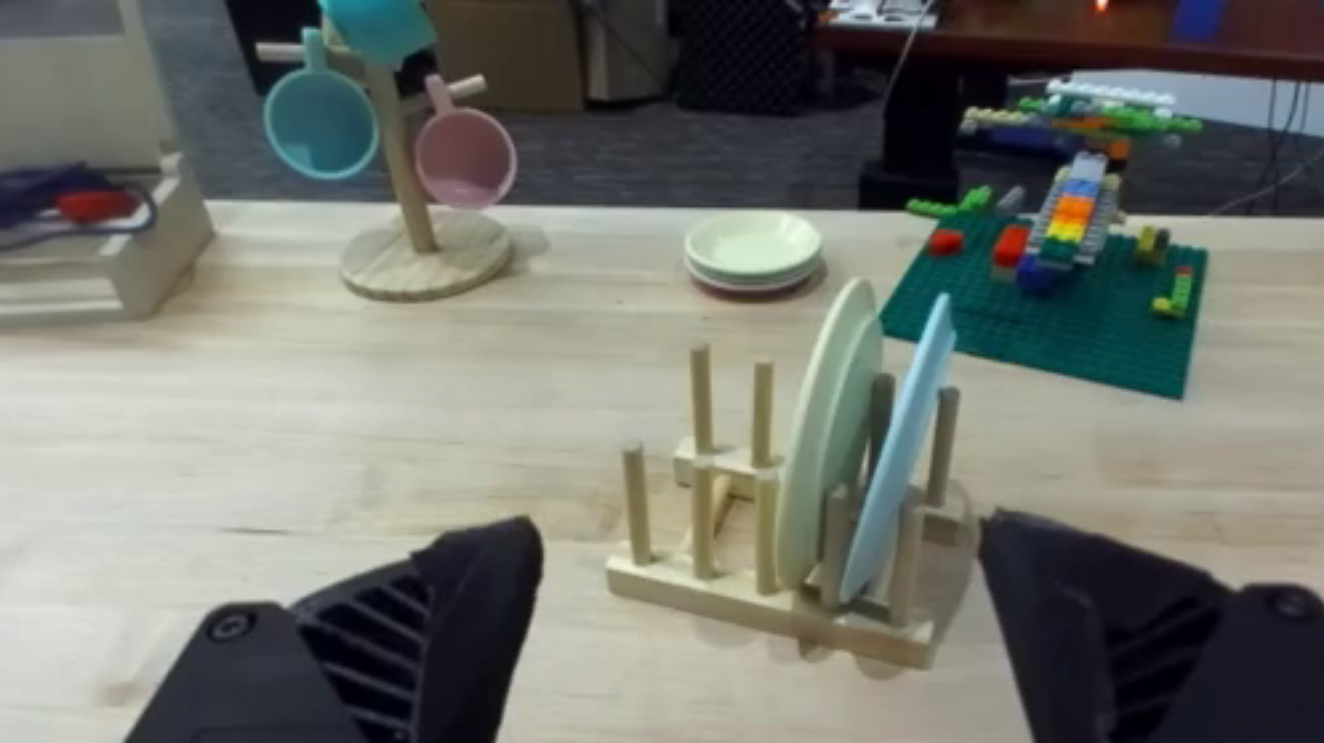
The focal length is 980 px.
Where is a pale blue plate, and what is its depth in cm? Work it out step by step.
Pixel: (917, 398)
Edge pixels: (856, 595), (949, 297)
Span in the image = sqrt((949 - 856)^2 + (595 - 297)^2) = 312 px
Actual span ≈ 10.2 cm
Distance = focal length * actual span / span in the image = 980 * 10.2 / 312 = 32.0 cm
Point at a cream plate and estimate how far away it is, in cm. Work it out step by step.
Pixel: (747, 243)
Edge pixels: (685, 253), (820, 234)
Span in the image = sqrt((820 - 685)^2 + (253 - 234)^2) = 136 px
Actual span ≈ 7.9 cm
Distance = focal length * actual span / span in the image = 980 * 7.9 / 136 = 56.9 cm
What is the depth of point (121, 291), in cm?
53.3
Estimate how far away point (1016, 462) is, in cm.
44.4
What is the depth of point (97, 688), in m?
0.352
